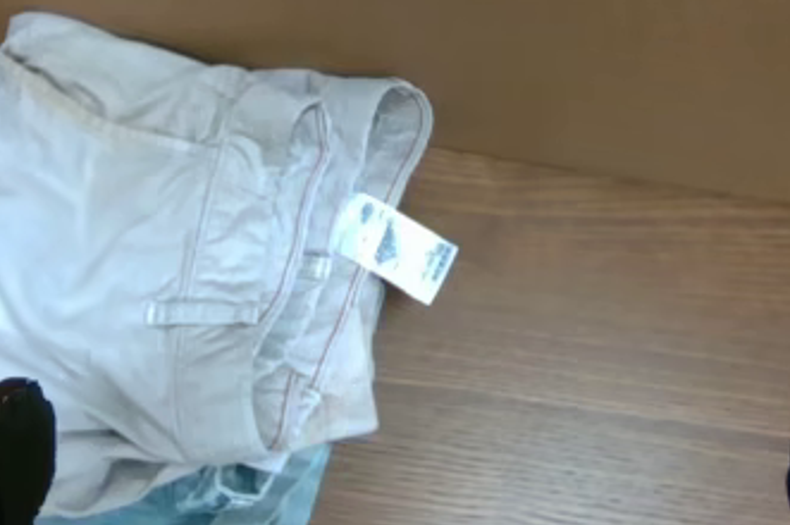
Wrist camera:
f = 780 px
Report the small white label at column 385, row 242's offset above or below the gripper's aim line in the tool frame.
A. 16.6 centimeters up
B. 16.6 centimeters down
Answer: B. 16.6 centimeters down
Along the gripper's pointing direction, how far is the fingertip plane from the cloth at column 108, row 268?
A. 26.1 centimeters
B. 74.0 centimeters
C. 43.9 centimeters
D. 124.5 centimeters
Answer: A. 26.1 centimeters
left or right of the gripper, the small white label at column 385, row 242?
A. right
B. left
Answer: B. left
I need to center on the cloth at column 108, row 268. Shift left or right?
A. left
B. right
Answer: A. left
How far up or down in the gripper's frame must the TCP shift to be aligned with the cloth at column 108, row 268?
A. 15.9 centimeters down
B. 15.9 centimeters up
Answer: A. 15.9 centimeters down
